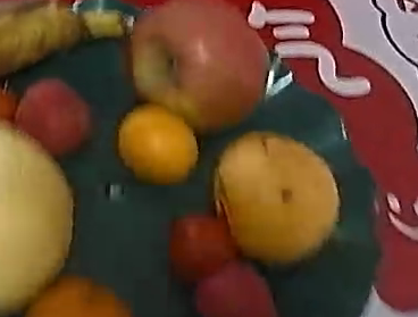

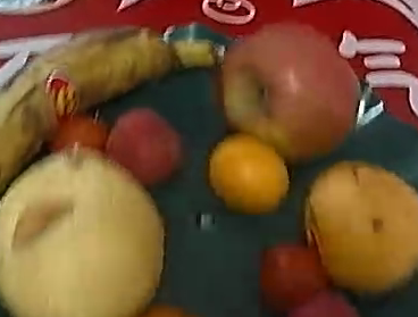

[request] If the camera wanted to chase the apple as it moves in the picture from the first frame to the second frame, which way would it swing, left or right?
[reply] Right.
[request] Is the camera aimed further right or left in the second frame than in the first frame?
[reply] Left.
